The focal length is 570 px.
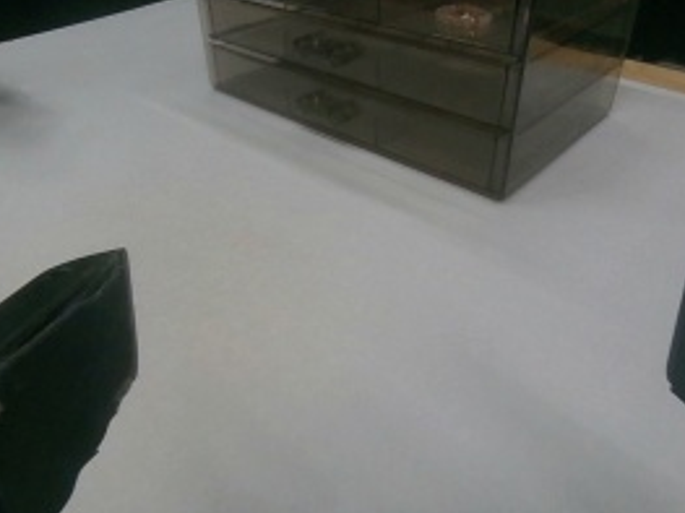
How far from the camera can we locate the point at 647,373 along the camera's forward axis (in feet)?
0.63

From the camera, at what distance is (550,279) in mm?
232

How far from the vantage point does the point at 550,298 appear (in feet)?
0.74

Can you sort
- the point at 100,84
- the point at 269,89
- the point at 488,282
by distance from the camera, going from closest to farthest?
the point at 488,282
the point at 269,89
the point at 100,84

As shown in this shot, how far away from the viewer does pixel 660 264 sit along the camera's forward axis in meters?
0.24

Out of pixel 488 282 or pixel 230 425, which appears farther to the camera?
pixel 488 282

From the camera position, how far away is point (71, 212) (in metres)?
0.28

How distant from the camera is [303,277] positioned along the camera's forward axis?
240 millimetres

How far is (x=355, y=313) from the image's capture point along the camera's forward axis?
22.1cm

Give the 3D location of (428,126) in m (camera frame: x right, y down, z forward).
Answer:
(0.043, -0.065, 0.283)

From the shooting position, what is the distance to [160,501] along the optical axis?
6.48 inches

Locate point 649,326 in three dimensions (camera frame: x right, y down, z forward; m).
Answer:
(0.114, 0.026, 0.210)

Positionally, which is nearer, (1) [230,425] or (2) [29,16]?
(1) [230,425]

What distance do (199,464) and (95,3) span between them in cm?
59.9

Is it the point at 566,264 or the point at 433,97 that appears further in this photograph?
the point at 433,97

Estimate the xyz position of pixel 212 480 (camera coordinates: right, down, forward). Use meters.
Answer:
(-0.039, 0.066, 0.169)

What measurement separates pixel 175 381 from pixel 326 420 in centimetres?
5.6

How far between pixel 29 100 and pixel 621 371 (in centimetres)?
40.9

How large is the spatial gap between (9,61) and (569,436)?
0.51 metres

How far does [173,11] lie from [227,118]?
27.7cm

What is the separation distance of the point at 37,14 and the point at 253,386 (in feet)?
1.85

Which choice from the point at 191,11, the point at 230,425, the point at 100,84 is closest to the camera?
the point at 230,425

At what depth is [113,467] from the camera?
17.4 centimetres
